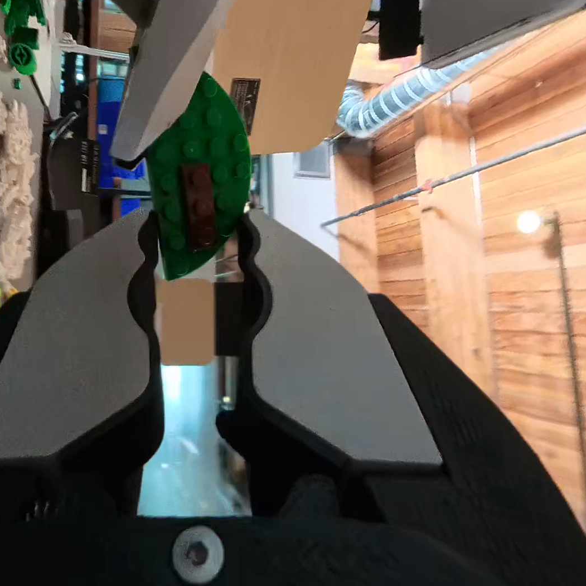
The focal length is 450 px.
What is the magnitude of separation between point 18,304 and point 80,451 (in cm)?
3.7

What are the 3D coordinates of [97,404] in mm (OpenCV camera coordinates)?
(-32, 17, 68)

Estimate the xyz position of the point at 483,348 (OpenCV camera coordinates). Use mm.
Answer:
(1216, 343, 3479)

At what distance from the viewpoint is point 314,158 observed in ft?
14.486

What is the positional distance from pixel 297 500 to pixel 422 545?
0.57 inches

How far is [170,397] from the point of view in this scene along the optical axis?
12.808 ft

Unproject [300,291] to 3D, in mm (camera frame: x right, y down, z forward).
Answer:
(0, -1, 97)

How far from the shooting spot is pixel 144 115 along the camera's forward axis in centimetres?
9.6

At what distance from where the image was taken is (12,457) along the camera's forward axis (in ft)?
0.195

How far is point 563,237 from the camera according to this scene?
3.003m

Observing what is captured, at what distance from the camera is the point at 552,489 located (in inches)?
2.85

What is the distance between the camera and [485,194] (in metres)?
3.462

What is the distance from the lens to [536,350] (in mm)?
3216

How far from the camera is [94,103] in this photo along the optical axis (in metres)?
1.578
